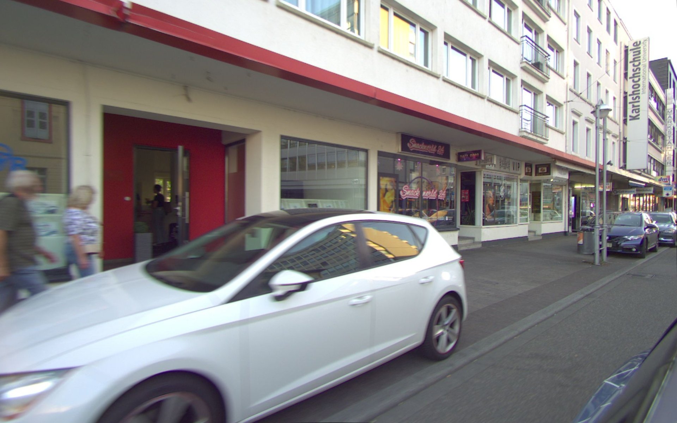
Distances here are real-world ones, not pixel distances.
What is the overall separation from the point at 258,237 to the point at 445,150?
30.8 ft

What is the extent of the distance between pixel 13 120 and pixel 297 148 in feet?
23.3

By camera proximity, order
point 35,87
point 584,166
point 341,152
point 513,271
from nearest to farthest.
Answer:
point 35,87, point 513,271, point 341,152, point 584,166

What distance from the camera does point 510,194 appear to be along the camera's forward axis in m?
14.7

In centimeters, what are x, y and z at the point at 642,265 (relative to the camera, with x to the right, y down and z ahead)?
(813, 148, 922)

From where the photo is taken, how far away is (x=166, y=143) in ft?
24.5

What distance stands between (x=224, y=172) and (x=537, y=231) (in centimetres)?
1504

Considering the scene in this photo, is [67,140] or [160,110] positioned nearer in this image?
[67,140]

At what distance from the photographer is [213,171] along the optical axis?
8.16 m

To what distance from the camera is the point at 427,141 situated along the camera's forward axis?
10197 mm

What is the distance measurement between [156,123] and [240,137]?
173 cm

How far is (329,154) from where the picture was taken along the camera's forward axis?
10.1m

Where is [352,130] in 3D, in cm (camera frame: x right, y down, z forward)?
(45, -176, 837)

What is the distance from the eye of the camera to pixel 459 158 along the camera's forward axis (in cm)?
1138

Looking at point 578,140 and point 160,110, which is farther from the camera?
point 578,140

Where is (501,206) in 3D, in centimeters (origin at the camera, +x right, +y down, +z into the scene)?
(726, -4, 1519)

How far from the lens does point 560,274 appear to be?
777 centimetres

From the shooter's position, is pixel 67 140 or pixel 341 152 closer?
pixel 67 140

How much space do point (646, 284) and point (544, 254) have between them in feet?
12.6

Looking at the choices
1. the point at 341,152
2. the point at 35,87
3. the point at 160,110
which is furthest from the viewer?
the point at 341,152

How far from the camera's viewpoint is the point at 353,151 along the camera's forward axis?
9340 millimetres

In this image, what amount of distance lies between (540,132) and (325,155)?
39.4 ft

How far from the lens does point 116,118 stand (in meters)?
6.89
